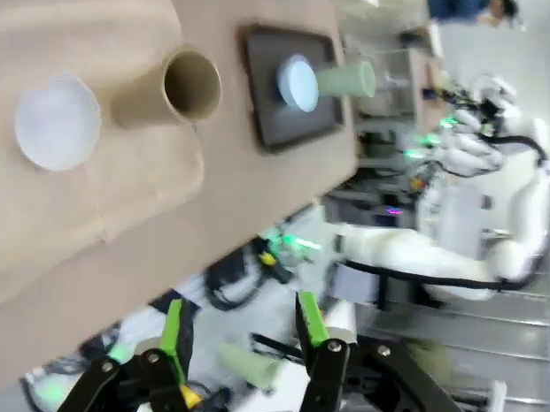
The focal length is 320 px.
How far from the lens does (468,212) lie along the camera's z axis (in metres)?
2.232

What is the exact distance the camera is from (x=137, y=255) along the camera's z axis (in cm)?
47.8

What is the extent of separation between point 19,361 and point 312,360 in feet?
1.514

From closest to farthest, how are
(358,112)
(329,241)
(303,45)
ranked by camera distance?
(303,45) < (329,241) < (358,112)

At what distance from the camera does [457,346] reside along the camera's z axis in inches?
111.74

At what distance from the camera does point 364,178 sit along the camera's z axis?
2.651m

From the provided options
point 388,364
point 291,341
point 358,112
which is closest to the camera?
point 388,364

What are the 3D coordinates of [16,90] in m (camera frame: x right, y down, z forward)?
(-0.327, -0.149, 0.294)

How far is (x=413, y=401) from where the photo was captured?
0.252ft

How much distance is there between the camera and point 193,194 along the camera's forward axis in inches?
21.98

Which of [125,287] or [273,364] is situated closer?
[125,287]

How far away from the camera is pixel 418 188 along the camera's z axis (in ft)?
7.835

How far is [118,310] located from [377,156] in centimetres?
248.1

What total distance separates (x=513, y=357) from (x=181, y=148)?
3657 mm

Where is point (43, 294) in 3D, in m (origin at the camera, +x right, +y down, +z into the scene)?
(-0.322, 0.124, 0.355)

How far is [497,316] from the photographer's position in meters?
2.942

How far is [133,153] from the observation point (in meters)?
0.448

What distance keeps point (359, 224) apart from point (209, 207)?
9.919 feet

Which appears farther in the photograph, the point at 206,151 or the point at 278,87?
the point at 278,87

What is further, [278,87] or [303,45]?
[303,45]

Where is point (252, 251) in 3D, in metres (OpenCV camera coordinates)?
(-0.062, 0.129, 0.898)

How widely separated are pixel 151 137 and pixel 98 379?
443mm

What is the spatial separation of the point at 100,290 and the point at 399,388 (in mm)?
463
